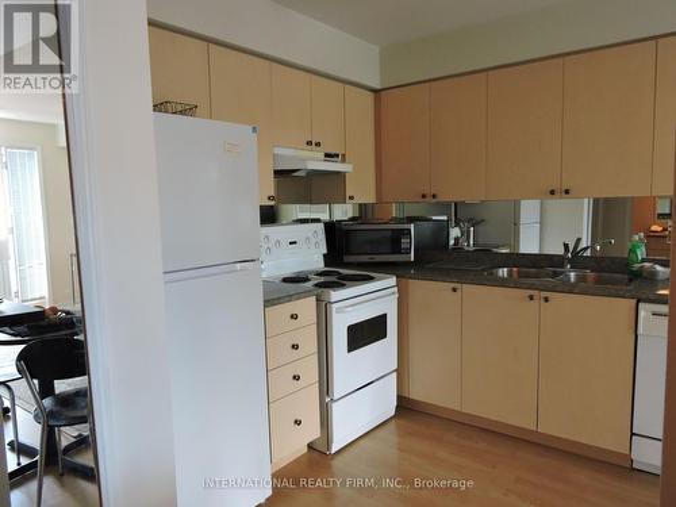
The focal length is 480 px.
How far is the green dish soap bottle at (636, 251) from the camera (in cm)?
265.8
